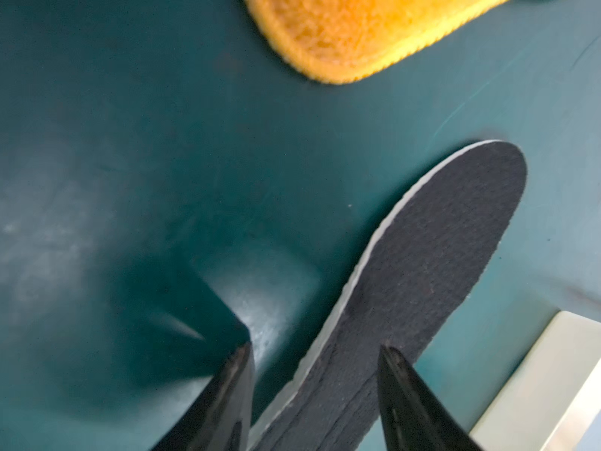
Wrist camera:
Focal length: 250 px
(1) Is the spot at pixel (473, 321) or the spot at pixel (81, 126) the nearer one?
Solution: the spot at pixel (81, 126)
(2) What distance is the spot at pixel (594, 60) from the camera at?
Solution: 132 mm
(3) Give the depth of the spot at pixel (127, 157) relative to the camera.
Solution: 64 mm
(4) Say the depth of the spot at pixel (156, 143).
Solution: 66 mm
(5) Tell me how far into the scene the spot at pixel (287, 174) sits, measured from the camera.
Solution: 81 mm
(6) Checking: how far is the spot at pixel (527, 314) from my camera right now?
Solution: 201 mm
(7) In the actual world, the spot at pixel (156, 143) is how far from the spot at pixel (473, 321)?
Solution: 199 mm
